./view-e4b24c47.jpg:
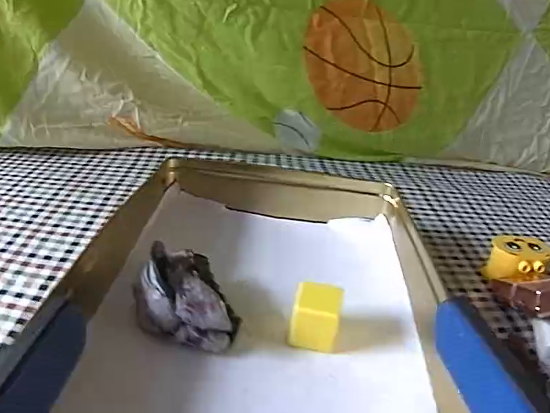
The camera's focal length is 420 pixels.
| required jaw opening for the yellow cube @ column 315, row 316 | 3 cm |
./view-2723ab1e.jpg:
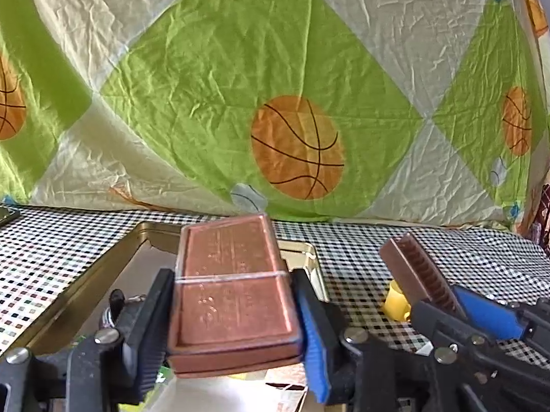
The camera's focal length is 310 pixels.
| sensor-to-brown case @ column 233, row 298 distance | 10 cm |
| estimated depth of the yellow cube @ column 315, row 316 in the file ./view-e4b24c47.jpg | 22 cm |
